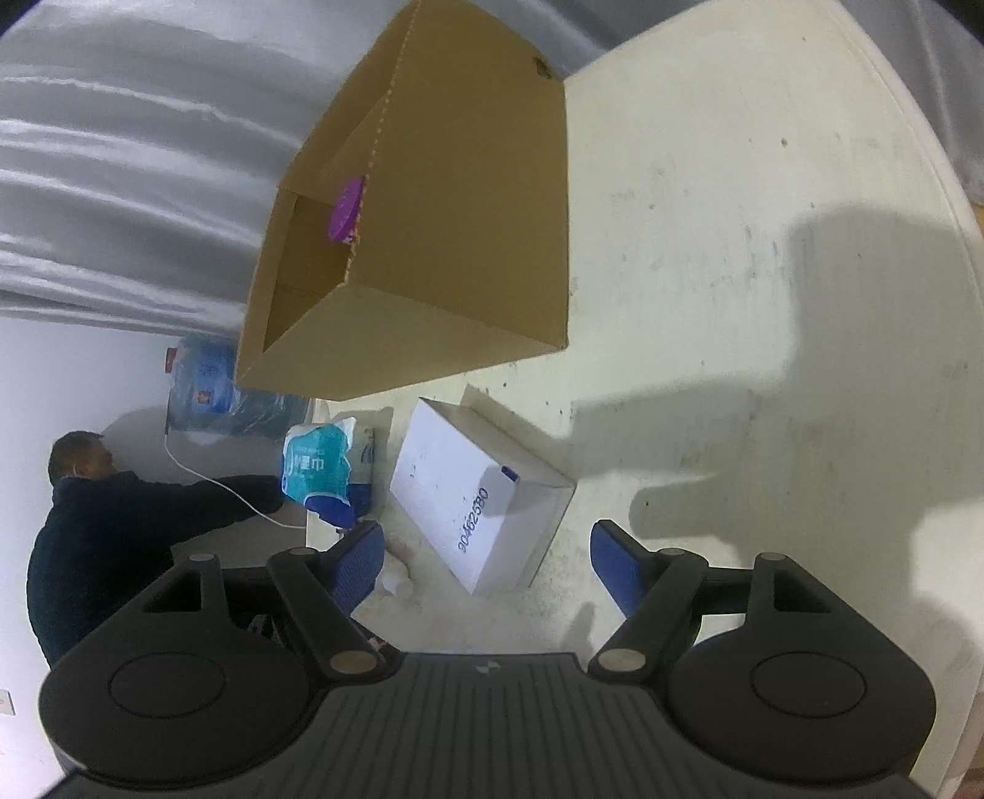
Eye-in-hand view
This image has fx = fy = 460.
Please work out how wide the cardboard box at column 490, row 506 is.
Approx. 6.8 cm
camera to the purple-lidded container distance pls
Approx. 36.2 cm
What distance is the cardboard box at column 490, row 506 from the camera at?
Approx. 20.1 cm
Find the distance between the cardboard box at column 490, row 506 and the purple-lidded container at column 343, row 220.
Approx. 29.9 cm
